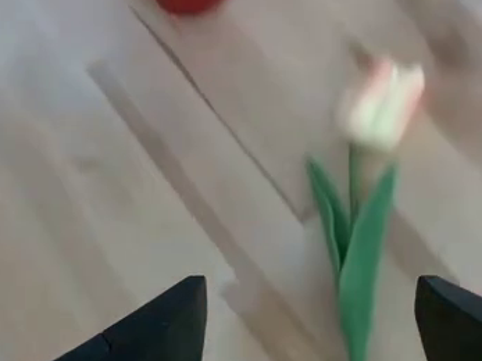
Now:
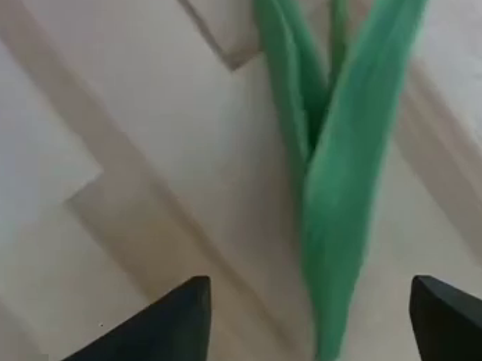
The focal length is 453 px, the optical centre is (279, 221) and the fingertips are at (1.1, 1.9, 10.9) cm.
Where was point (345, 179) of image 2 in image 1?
[359, 275]
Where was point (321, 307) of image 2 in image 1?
[351, 346]
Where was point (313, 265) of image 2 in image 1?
[345, 324]
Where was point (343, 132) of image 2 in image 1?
[357, 255]
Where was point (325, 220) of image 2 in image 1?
[350, 295]
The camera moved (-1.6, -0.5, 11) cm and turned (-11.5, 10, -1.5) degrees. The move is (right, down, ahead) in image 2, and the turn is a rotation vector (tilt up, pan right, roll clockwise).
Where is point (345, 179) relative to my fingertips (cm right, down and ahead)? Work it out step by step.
In image 1: (359, 275)
Lens distortion: small
Corrected for the turn = (359, 275) rotated by (11.5, -10, 1.5) degrees = (278, 184)
Parallax in x = 278 − 345 = -67 px
Pixels from centre = 278 − 279 = -1 px
Depth = (focal length × move right − pixels from centre × move ahead) ÷ parallax = (453 × (-1.6) − (-1) × 11) ÷ (-67) = (-724.8 − (-11)) ÷ (-67) = -713.8 ÷ (-67) = 10.7 cm
Right of the camera = (x − centre x) × depth ÷ focal length = (345 − 279) × 10.7 ÷ 453 = 1.6 cm
Down from the camera = (y − centre y) × depth ÷ focal length = (179 − 221) × 10.7 ÷ 453 = -1.0 cm
Offset = (right, down, depth) − fingertips = (1.6, -1.0, 10.7) − (1.1, 1.9, 10.9) = (0.5, -2.9, -0.2) cm
Between the fingers? no
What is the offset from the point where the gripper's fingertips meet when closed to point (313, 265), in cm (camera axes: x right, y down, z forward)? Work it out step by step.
In image 1: (345, 324)
Lens distortion: small
Corrected for the turn = (345, 324) rotated by (11.5, -10, 1.5) degrees = (263, 231)
Parallax in x = 263 − 313 = -50 px
Pixels from centre = 263 − 279 = -16 px
Depth = (focal length × move right − pixels from centre × move ahead) ÷ parallax = (453 × (-1.6) − (-16) × 11) ÷ (-50) = (-724.8 − (-176)) ÷ (-50) = -548.8 ÷ (-50) = 11.0 cm
Right of the camera = (x − centre x) × depth ÷ focal length = (313 − 279) × 11.0 ÷ 453 = 0.8 cm
Down from the camera = (y − centre y) × depth ÷ focal length = (265 − 221) × 11.0 ÷ 453 = 1.1 cm
Offset = (right, down, depth) − fingertips = (0.8, 1.1, 11.0) − (1.1, 1.9, 10.9) = (-0.3, -0.8, 0.1) cm
Between the fingers? yes
